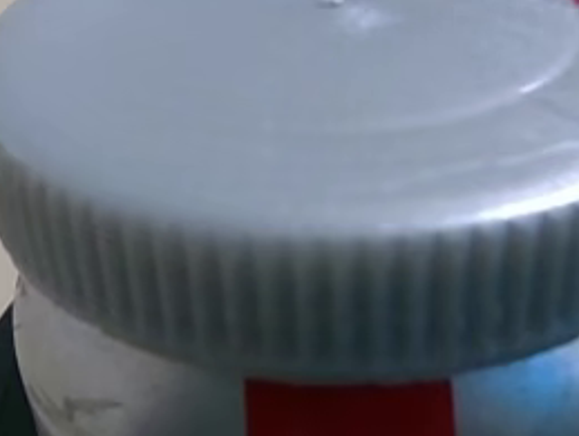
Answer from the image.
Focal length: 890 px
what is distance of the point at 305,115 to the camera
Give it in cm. Its depth is about 5.9 cm.
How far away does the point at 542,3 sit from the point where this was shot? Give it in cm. Somewhere near 7.1 cm.
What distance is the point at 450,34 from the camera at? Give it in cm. 6.7 cm.
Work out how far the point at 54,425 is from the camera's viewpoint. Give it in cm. Roughly 7.4 cm from the viewpoint.
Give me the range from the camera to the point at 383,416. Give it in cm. That's 6.2 cm.
